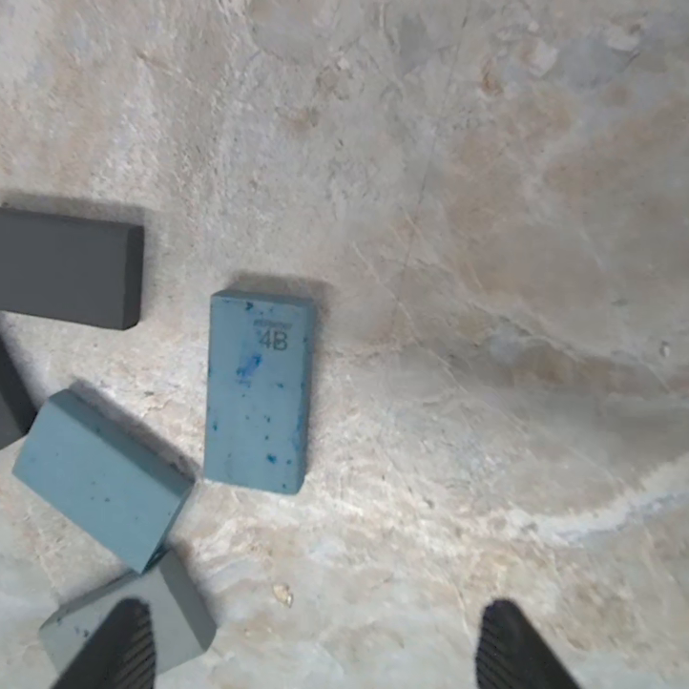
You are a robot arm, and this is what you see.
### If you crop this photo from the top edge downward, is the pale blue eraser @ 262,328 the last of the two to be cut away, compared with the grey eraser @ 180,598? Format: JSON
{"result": "no"}

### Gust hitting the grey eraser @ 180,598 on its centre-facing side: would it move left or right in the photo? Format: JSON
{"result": "left"}

